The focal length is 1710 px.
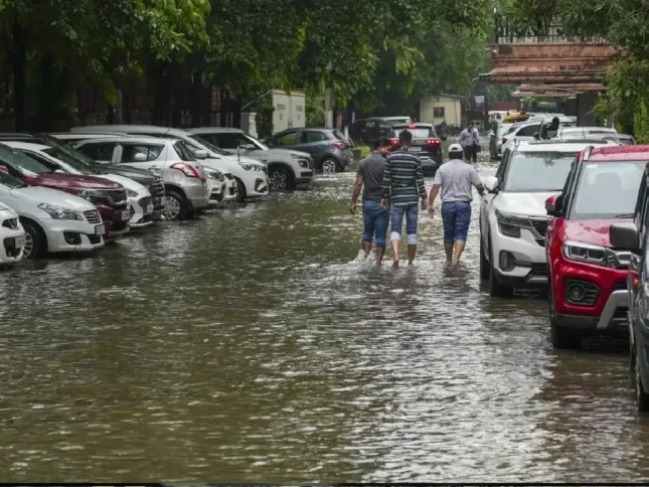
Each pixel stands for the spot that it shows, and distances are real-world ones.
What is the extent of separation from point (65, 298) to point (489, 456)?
934cm

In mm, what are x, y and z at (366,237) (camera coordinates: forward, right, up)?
(21714, 537, 70)

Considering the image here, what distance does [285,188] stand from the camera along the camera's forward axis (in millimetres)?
43765

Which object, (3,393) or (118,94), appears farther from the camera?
(118,94)

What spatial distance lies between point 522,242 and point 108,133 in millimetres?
18860

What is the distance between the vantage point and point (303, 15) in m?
44.9

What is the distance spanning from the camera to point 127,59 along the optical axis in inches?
1493

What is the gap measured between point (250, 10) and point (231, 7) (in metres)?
0.52

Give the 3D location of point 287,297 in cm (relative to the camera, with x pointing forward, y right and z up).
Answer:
(1777, -39, -56)

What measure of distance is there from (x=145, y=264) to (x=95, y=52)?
1266 centimetres

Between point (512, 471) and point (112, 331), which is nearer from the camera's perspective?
point (512, 471)

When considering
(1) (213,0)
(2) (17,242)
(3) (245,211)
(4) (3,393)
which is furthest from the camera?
(1) (213,0)

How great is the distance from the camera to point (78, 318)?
52.7 feet

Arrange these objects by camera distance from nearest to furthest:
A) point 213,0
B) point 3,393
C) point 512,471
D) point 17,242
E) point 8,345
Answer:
point 512,471
point 3,393
point 8,345
point 17,242
point 213,0

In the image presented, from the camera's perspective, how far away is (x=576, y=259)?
13485 mm

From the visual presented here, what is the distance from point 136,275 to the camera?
2037cm

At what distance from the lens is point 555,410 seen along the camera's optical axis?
1076 centimetres

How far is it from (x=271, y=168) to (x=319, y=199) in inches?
228

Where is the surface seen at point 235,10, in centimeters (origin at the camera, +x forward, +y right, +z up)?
(4297, -222, 585)

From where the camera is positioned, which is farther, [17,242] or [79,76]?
[79,76]

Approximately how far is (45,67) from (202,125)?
16.4m

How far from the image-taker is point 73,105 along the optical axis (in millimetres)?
42484

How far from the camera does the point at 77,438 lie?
9.88 metres
